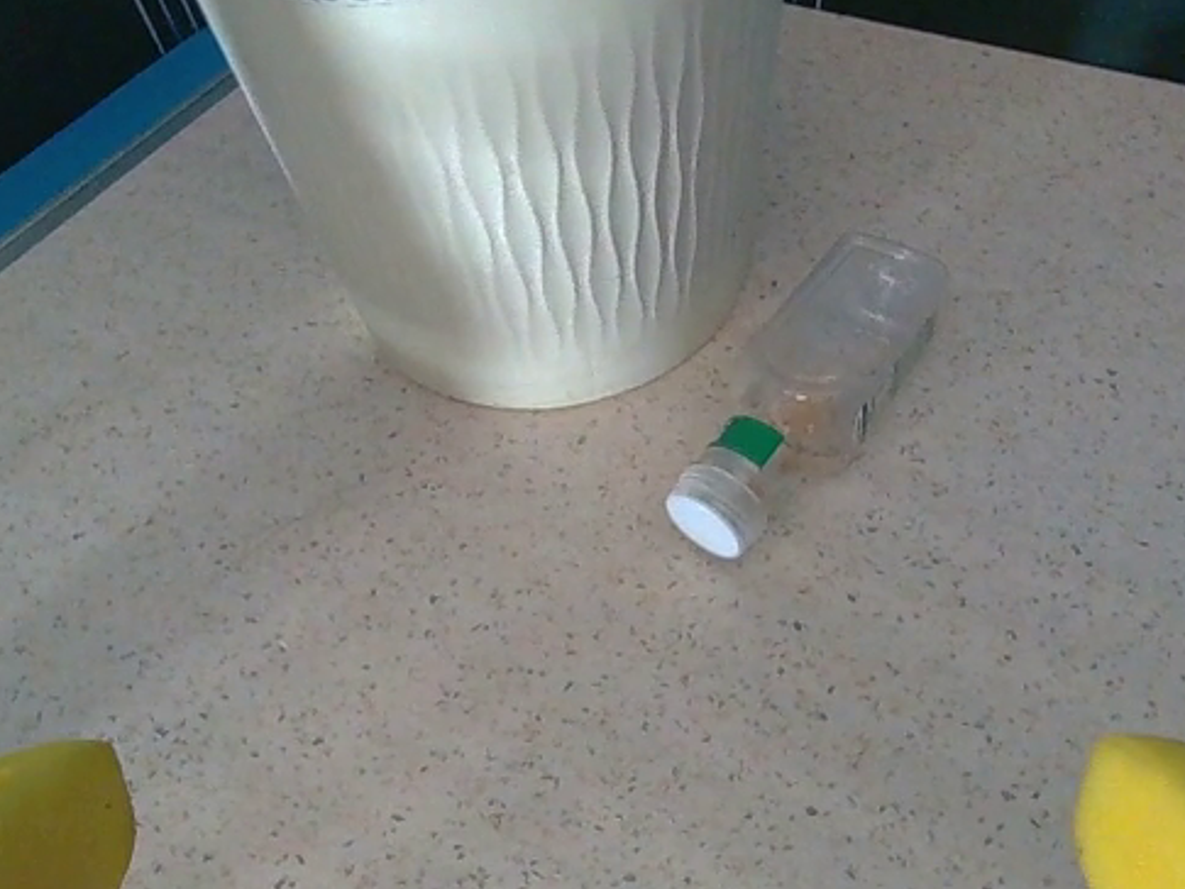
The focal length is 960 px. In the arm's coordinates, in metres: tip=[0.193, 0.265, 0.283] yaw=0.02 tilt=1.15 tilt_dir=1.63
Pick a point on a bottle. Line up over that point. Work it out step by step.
Bottle: at (851, 333)
Where the gripper would land: below the picture
Error right in the picture ≈ 0.098 m
Error up in the picture ≈ 0.279 m
Picture right, in the arm's axes = (cos(yaw), sin(yaw)) = (cos(0.02), sin(0.02)) = (1.000, 0.020)
Picture up, in the arm's axes = (-sin(yaw), cos(yaw)) = (-0.020, 1.000)
Move = error right * picture right + error up * picture up = 0.098 * (1.000, 0.020) + 0.279 * (-0.020, 1.000) = (0.092, 0.281) m
Goal = tip + move = (0.193, 0.265) + (0.092, 0.281) = (0.285, 0.546) m
Distance to move = sqrt(0.092^2 + 0.281^2) = 0.296 m
Lined up to begin with (within 0.02 m)? 0.296 >= 0.02, so no
